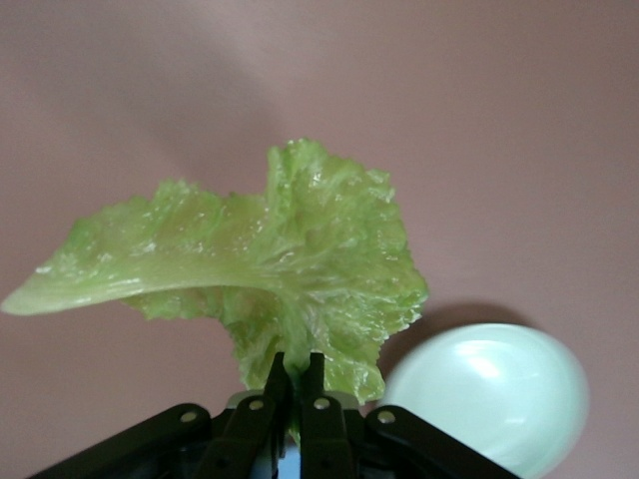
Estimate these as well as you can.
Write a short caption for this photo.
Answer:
A black gripper holds a lettuce leaf near a pale round dish.
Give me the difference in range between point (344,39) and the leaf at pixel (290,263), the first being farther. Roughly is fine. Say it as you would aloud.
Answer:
Nineteen centimetres.
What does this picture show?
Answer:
A black gripper is holding a green lettuce leaf over a plain pinkish-brown surface, with a shiny pale dish to the right.
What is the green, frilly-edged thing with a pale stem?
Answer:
It is a lettuce leaf.
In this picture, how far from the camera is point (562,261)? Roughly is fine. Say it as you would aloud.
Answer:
Thirty-seven centimetres.
